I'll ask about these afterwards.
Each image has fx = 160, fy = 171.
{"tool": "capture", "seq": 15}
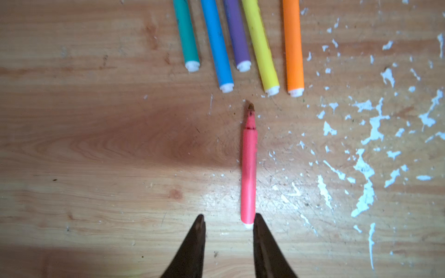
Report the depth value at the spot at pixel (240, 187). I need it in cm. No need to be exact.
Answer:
18 cm
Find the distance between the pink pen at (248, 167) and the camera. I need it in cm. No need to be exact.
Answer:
16 cm
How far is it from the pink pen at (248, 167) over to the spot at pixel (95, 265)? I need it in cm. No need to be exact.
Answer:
22 cm
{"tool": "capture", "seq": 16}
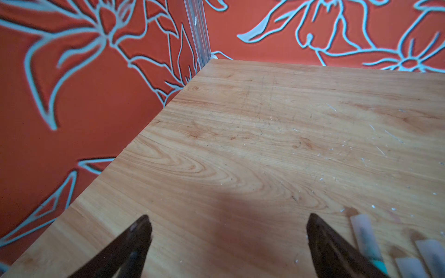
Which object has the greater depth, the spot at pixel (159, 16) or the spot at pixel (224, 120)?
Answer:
the spot at pixel (159, 16)
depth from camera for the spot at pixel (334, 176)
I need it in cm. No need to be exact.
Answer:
20 cm
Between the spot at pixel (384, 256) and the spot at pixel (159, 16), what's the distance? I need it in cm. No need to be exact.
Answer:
50 cm
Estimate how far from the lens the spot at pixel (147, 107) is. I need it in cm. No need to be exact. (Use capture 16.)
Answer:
36 cm
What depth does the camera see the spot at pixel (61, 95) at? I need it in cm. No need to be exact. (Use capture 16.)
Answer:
22 cm
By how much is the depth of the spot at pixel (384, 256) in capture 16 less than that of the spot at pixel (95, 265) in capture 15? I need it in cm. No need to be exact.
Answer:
5 cm
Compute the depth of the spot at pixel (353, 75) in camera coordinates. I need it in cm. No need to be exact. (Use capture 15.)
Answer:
17 cm
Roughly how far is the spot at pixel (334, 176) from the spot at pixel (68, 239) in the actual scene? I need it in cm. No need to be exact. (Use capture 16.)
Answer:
34 cm
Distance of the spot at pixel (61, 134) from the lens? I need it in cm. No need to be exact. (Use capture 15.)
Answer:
18 cm
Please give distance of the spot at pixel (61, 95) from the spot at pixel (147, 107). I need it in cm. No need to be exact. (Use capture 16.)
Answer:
15 cm
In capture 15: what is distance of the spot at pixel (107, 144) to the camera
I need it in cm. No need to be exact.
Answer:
18 cm
